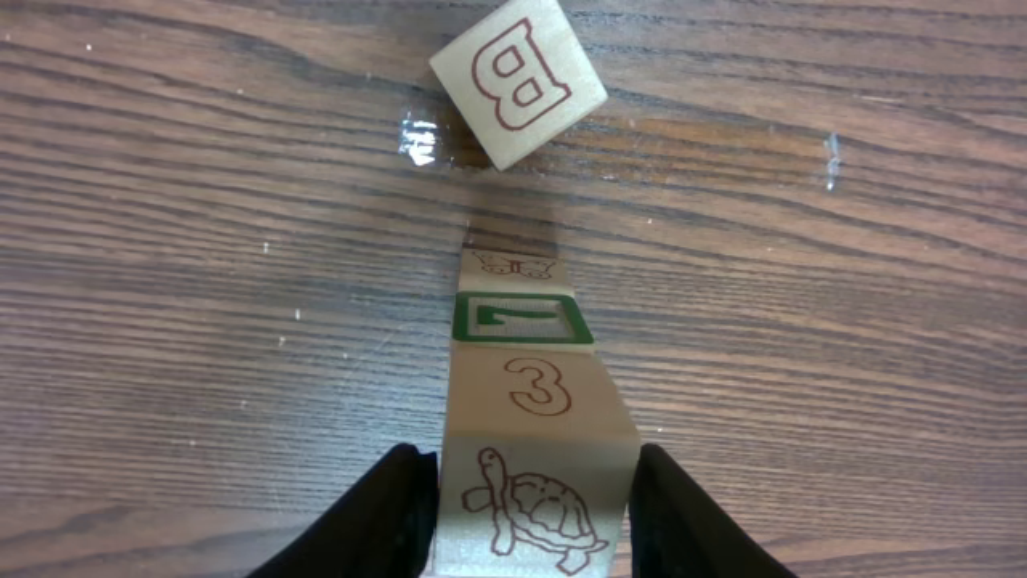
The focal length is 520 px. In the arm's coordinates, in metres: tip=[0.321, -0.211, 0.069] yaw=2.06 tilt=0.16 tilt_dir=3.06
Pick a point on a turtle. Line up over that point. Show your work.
Turtle: pixel (539, 511)
Where the gripper would land: (510, 474)
Gap right in the image: about 0.003 m
Gap up in the image: about 0.004 m
Image right, in the arm's axes = (cos(yaw), sin(yaw)) = (cos(2.06), sin(2.06)) = (-0.470, 0.883)
Image up, in the arm's axes = (-sin(yaw), cos(yaw)) = (-0.883, -0.470)
Move = gap right * image right + gap up * image up = 0.003 * (-0.470, 0.883) + 0.004 * (-0.883, -0.470) = (-0.005, 0.001) m
New position = tip + move = (0.321, -0.211) + (-0.005, 0.001) = (0.316, -0.210) m
Distance to move = sqrt((-0.005)^2 + 0.001^2) = 0.005 m
Lined up already (within 0.02 m)? 0.005 < 0.02, so yes
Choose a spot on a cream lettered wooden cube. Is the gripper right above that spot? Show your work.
Cream lettered wooden cube: pixel (515, 71)
Where the gripper would land: (510, 474)
Gap right in the image: about 0.004 m
Gap up in the image: about 0.071 m
Image right, in the arm's axes = (cos(yaw), sin(yaw)) = (cos(2.06), sin(2.06)) = (-0.470, 0.883)
Image up, in the arm's axes = (-sin(yaw), cos(yaw)) = (-0.883, -0.470)
Move = gap right * image right + gap up * image up = 0.004 * (-0.470, 0.883) + 0.071 * (-0.883, -0.470) = (-0.065, -0.030) m
New position = tip + move = (0.321, -0.211) + (-0.065, -0.030) = (0.256, -0.241) m
Distance to move = sqrt((-0.065)^2 + (-0.030)^2) = 0.072 m
Lined up (within 0.02 m)? 0.072 >= 0.02, so no
